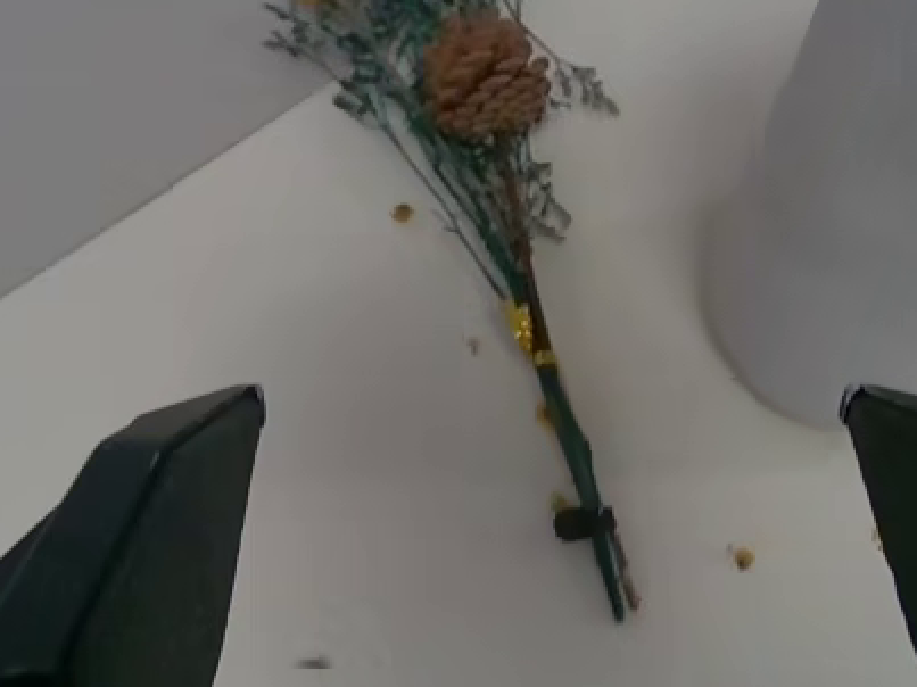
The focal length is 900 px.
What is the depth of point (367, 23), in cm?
30.3
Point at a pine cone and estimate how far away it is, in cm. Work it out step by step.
Location: (488, 92)
Edge pixels: (479, 13), (492, 142)
Span in pixels = sqrt((492 - 479)**2 + (142 - 13)**2) = 130 px
Real span ~ 3.9 cm
Distance = focal length * real span / span in pixels = 900 * 3.9 / 130 = 27.0 cm
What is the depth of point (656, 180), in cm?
27.8
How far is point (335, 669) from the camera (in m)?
0.23
